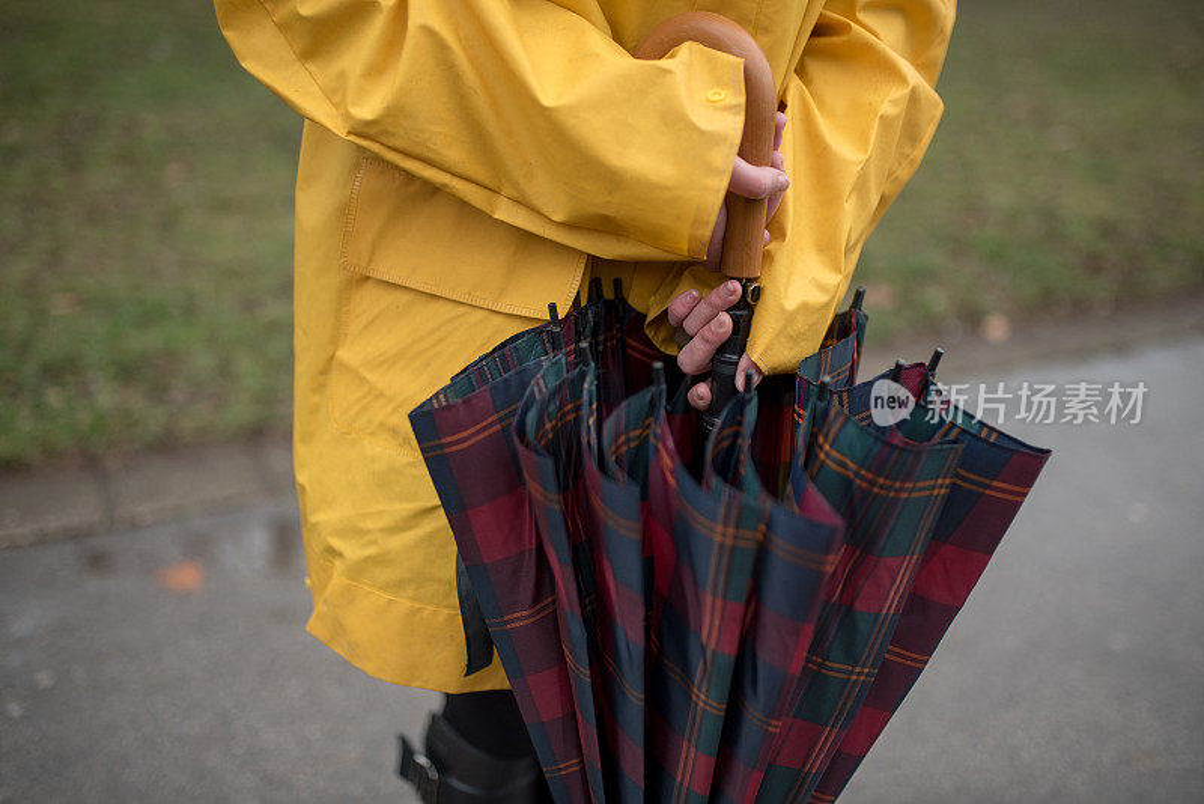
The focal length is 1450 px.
[request] 50 cm: is the spot at (x=640, y=413) farther than that from the camera?
[reply] Yes.
[request] Does the curved handle at (x=753, y=119) fall at a range of less than 200 cm from the camera?
[reply] Yes.
[request] Quick one: depth of the spot at (x=769, y=539) (cm)? Number only.
[reply] 76.1
[request] How far do you reckon the curved handle at (x=753, y=119) is from the spot at (x=640, y=413) (cm)? Number only.
[reply] 19.1
[request] Estimate the camera's range to the spot at (x=864, y=499). Give it in cm. Number only.
[reply] 79.7
[request] From where this photo was taken, how far away is the spot at (x=476, y=139) (cm)? Number only.
[reply] 87.5
[request] Please compute the straight-line distance between the spot at (x=476, y=139) and the spot at (x=864, y=499). Give it in cm. Number only.
[reply] 31.5
